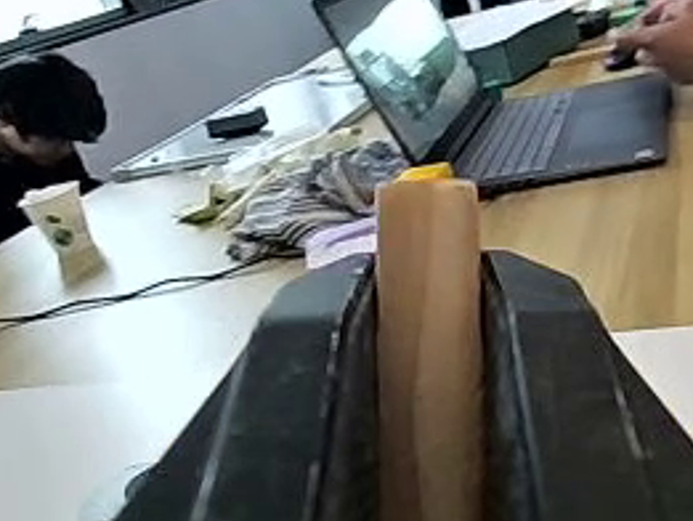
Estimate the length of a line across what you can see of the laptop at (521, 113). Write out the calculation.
True size ≈ 35.4 cm
Endpoints: (328, 29), (644, 167)
Apparent size = √((644 - 328)² + (167 - 29)²) = 345 px
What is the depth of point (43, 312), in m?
0.91
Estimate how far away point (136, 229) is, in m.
1.13
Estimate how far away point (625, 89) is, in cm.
102.5
